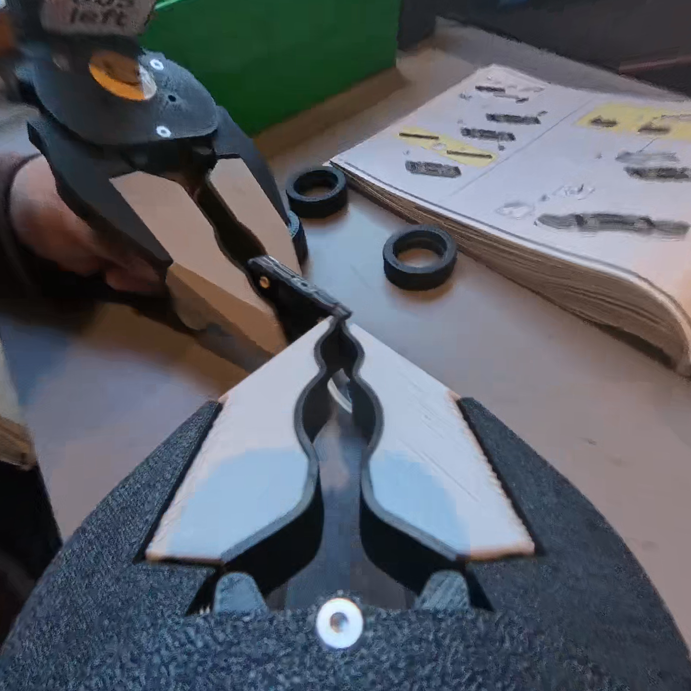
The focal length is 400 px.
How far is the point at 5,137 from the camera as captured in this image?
430 mm

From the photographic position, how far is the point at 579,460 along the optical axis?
171 millimetres

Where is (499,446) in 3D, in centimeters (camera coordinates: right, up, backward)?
(3.2, -2.1, -8.4)

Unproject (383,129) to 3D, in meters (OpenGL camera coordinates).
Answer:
(0.031, 0.172, -0.334)

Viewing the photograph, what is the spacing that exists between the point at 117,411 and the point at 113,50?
16.8cm

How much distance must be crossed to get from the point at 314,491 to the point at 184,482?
0.02 metres

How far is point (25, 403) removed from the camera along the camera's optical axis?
0.744 feet

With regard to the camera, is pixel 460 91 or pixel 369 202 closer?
pixel 369 202

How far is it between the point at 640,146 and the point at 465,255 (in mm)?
128

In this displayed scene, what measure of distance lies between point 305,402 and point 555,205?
207 mm

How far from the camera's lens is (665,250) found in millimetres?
190

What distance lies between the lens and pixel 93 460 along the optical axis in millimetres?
201

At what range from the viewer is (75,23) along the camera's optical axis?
16.7cm

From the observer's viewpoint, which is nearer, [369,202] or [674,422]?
[674,422]

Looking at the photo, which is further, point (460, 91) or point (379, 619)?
point (460, 91)

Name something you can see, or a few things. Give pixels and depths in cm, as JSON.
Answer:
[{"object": "open instruction book", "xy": [591, 206], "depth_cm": 22.4}, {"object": "green bin", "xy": [279, 14], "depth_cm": 30.9}]

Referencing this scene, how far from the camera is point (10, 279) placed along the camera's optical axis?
254mm

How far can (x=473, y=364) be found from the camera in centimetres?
20.5
